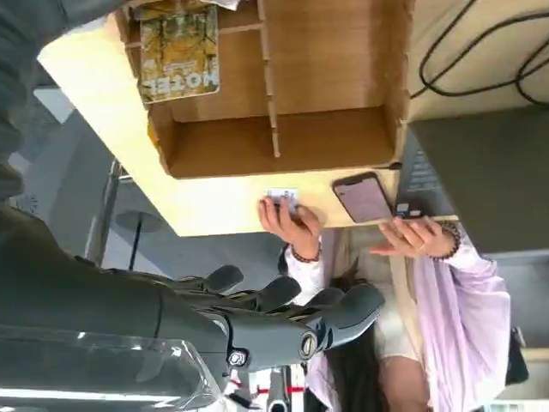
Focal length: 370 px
How do the spot at [270, 248] and the card at [282, 198] compare, which is closer to the camera? If it isn't there, say "unknown".
Answer:
card at [282, 198]
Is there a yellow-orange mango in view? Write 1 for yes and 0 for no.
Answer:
0
How much distance separates the camera from the box at [284, 151]? Report lengths in centimetres. If it isn't there, say "unknown".
Answer:
31.9
From the camera's point of view, is the spot at [33, 202] more than 86 centimetres away? Write 1 for yes and 0 for no.
Answer:
1
what is distance of the spot at [81, 74] to the camera
Report lengths in centimetres.
Answer:
39.3
